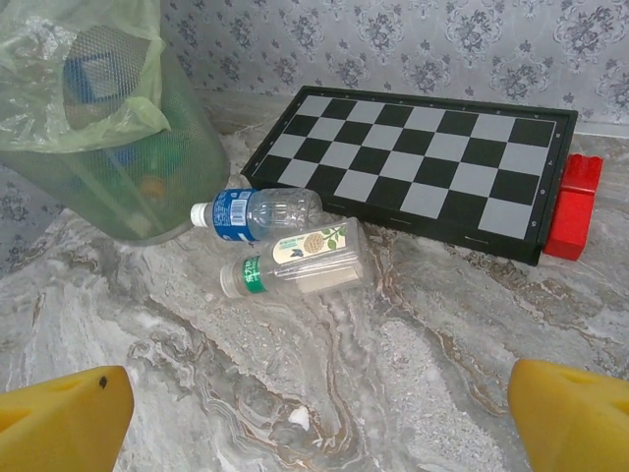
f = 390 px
The physical width of the blue-labelled bottle seen at (243, 213) comes out to 0.058m.
Looking through the camera, the blue-labelled bottle seen at (243, 213) is about 0.436m away.
In camera coordinates, the small white scrap seen at (300, 417) has a depth of 0.355m.
The white cap seen at (228, 285) appears at a camera distance of 0.419m.
Tip to tip, the blue-labelled bottle seen at (243, 213) measures about 0.167m.
